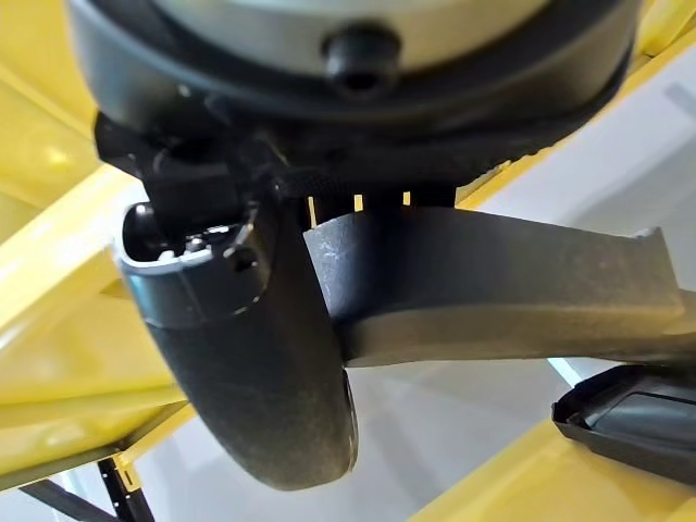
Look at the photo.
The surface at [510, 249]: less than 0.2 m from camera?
yes
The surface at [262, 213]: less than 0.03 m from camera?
no
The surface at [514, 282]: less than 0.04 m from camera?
no
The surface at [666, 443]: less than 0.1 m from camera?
no
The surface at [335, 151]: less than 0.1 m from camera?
yes
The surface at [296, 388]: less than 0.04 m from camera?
no
